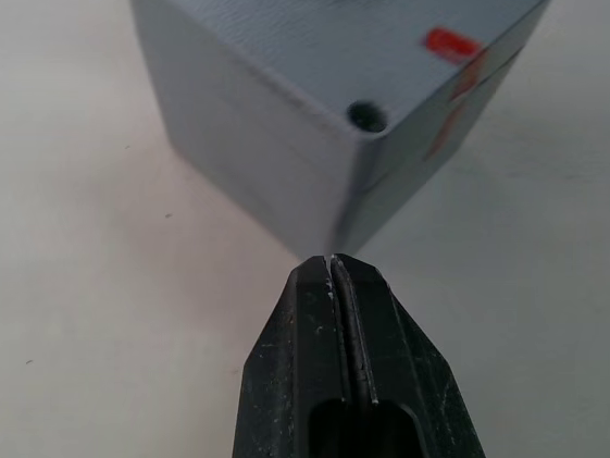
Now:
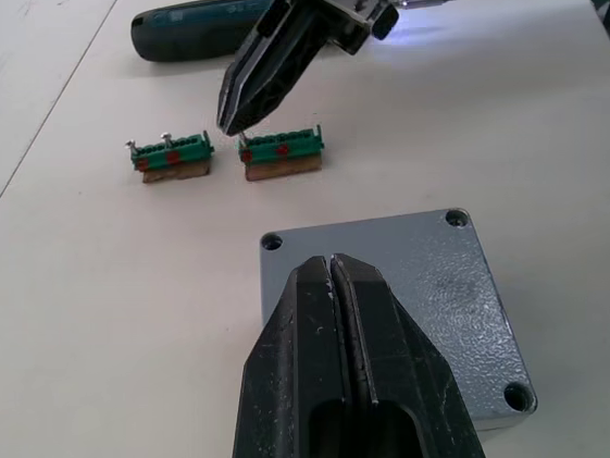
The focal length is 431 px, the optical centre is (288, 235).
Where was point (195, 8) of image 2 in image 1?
out of view
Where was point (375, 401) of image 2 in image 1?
on the gripper
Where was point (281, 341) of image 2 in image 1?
on the gripper
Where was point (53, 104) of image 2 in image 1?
out of view
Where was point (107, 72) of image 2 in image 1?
out of view
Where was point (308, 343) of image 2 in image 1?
on the gripper
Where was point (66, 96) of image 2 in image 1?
out of view
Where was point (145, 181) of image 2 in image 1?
out of view
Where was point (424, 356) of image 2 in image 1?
on the gripper
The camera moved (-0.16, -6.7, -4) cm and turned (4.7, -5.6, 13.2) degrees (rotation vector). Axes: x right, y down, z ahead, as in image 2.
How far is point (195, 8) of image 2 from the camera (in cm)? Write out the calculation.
In image 1: out of view, so can't triangulate
Depth by eye ≈ 29.3 cm
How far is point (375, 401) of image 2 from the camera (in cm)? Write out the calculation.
In image 1: it moves with the camera, so can't triangulate
Depth by eye ≈ 5.6 cm
